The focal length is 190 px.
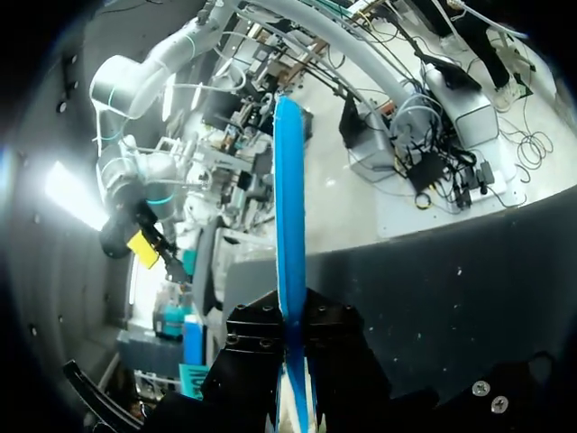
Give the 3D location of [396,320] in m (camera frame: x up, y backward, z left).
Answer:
(-0.094, -0.144, -0.097)

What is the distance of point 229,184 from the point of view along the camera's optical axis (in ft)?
12.991

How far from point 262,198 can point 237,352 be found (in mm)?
2347

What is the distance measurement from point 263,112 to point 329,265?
208.0cm

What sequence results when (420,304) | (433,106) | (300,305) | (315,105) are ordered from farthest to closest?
(315,105)
(433,106)
(420,304)
(300,305)

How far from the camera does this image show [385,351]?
138 millimetres

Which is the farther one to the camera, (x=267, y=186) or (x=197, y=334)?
(x=267, y=186)

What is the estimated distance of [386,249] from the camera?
181mm

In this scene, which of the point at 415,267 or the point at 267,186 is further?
the point at 267,186

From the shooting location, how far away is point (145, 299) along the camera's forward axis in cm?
365.8

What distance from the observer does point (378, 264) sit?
0.184 metres

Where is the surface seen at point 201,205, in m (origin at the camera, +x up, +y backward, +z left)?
(0.427, -4.578, 2.410)

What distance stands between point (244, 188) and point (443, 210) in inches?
85.85

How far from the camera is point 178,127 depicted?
4700 millimetres

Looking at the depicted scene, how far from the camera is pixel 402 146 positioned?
0.721 meters

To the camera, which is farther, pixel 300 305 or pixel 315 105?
pixel 315 105

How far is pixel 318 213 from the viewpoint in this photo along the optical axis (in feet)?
5.052

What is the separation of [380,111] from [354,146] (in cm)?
29.4

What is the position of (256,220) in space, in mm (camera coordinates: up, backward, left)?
(13, -2569, 505)

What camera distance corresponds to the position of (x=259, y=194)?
2312 mm

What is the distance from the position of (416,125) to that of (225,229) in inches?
52.06

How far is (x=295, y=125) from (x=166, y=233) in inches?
58.45

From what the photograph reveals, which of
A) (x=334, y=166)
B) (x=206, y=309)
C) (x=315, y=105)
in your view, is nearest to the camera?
(x=206, y=309)
